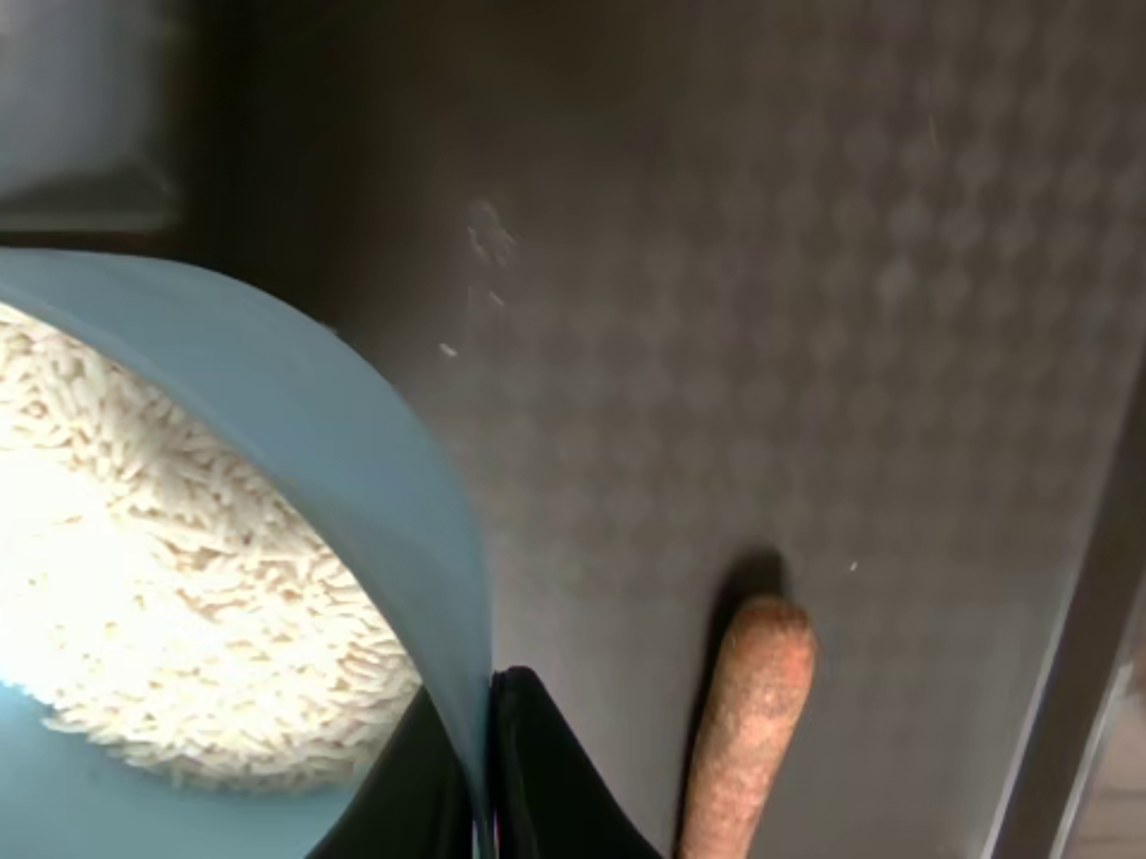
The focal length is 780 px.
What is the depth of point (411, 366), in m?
0.206
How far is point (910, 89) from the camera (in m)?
0.211
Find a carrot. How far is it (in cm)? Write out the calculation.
Location: (762, 676)
Endpoints: (701, 720), (788, 743)
Size in the image = √((788 - 701)² + (743 - 720)²) = 90 px
True size ≈ 2.5 cm
Depth = focal length × true size / size in the image = 780 × 2.5 / 90 = 21.7 cm
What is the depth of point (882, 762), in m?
0.264
